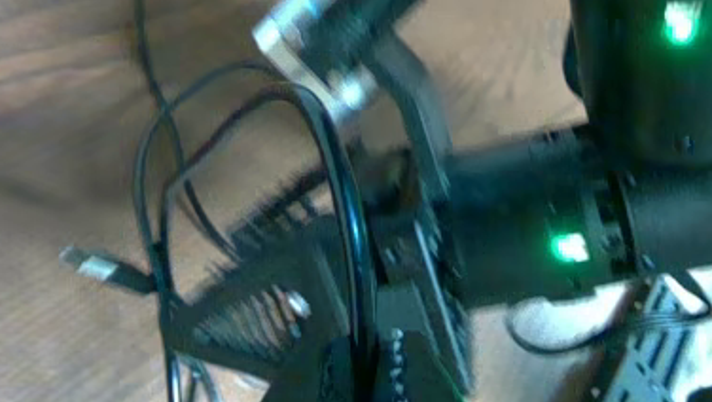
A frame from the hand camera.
**Camera distance of the surface at (506, 186)? Use a full sentence.**
The z-distance from the camera to the surface at (506, 186) is 0.199m.

**Kindly provide the distance between the surface at (0, 359) and the surface at (506, 186). Use a full sentence.**
Measured in 3D, the distance from the surface at (0, 359) to the surface at (506, 186) is 0.248m.

**I'd like the distance from the camera to the surface at (67, 90). Use a full sentence.**
By my estimate, the surface at (67, 90) is 0.351m from the camera.

**Guess how far the surface at (303, 325) is from the lens. Use a full sentence.**
The surface at (303, 325) is at a depth of 0.198m.

